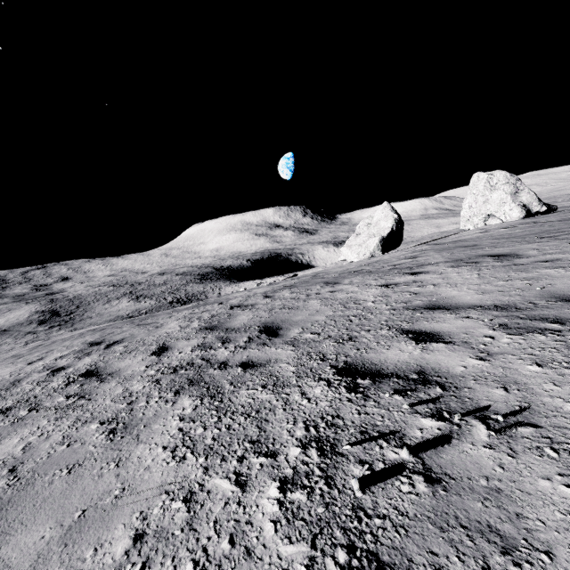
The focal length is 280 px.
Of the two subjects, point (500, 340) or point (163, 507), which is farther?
point (500, 340)

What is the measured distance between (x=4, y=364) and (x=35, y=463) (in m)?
7.37

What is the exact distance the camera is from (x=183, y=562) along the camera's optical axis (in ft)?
4.12

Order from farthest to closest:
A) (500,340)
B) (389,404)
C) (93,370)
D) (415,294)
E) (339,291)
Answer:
(339,291), (415,294), (93,370), (500,340), (389,404)

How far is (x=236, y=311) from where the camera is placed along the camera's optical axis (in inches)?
288

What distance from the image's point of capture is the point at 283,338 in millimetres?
4160

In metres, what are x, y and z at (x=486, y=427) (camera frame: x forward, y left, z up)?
(1.66, -1.18, -0.83)

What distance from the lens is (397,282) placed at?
6.34 metres

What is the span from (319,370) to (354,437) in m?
1.08

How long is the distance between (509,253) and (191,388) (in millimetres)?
7508

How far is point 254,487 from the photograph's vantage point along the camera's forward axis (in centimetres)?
158

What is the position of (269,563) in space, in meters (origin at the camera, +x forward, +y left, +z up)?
(1.18, 0.06, -1.15)

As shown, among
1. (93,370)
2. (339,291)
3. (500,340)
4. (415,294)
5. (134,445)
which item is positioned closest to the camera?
(134,445)

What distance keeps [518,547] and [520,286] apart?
4246 millimetres

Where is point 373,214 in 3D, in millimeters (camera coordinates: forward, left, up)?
(32812, -10203, 8152)

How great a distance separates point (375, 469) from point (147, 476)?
1.44 meters

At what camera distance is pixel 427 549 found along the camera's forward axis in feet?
3.65

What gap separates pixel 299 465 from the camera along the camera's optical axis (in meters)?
1.68

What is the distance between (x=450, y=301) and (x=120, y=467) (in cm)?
439

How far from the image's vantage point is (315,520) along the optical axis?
1.32 m

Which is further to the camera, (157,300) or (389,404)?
(157,300)

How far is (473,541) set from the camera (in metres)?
1.10

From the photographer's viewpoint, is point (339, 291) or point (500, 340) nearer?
point (500, 340)
